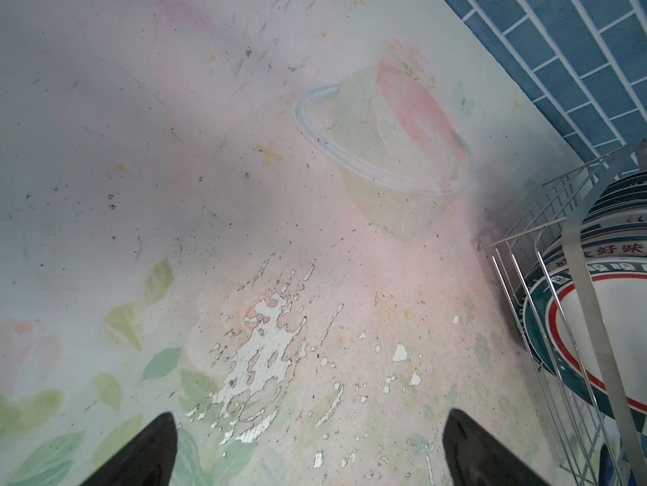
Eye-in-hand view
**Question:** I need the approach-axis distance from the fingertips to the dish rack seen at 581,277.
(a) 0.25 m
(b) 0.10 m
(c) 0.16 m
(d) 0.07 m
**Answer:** c

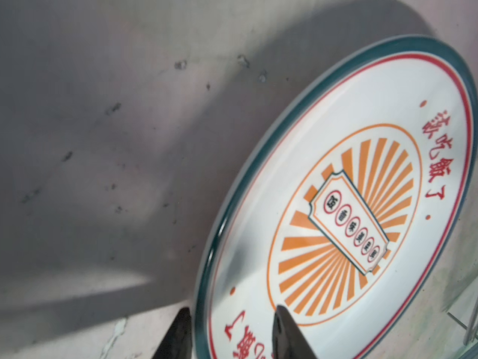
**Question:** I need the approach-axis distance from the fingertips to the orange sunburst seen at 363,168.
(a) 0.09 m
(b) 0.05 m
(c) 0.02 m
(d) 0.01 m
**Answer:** b

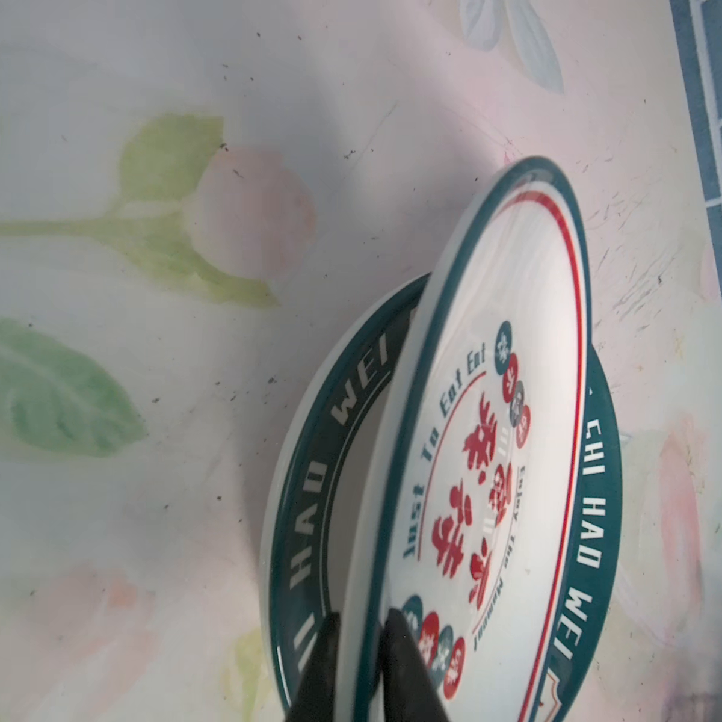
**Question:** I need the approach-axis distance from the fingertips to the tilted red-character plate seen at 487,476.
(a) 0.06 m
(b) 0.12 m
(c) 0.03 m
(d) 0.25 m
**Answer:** a

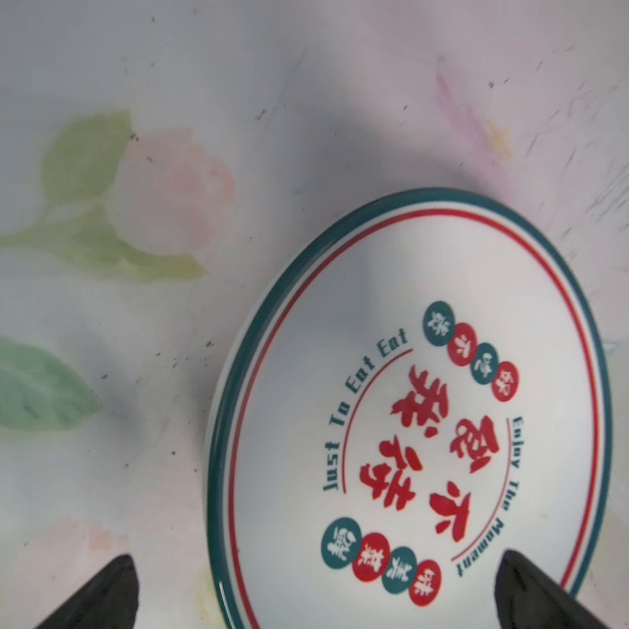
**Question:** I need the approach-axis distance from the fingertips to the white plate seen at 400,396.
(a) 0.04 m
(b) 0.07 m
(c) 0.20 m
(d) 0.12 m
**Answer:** b

